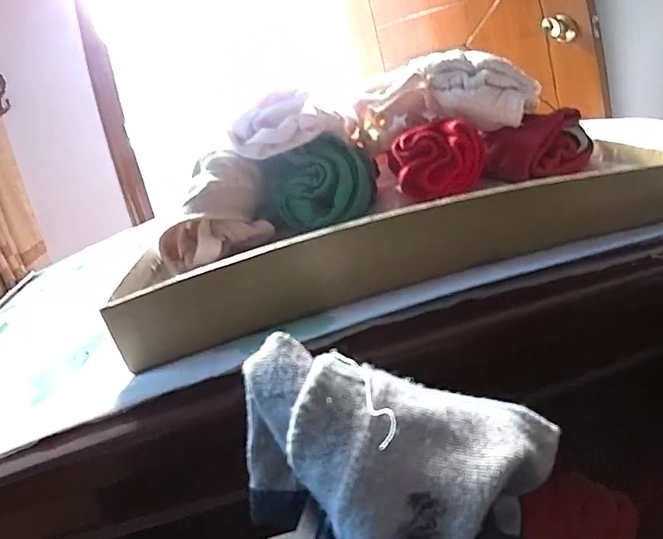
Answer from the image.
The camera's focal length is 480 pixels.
### How far into the scene is the surface at (131, 482), counting from the camera?
14.7 centimeters

### Compute the depth of the surface at (200, 368) in camera coordinates.
16.4 centimeters

### The surface at (340, 494) vs the surface at (201, 323): is the first one nearer the camera? (Y/N)
Y

### What's the range from the camera to the surface at (266, 307)?
18.1 centimeters

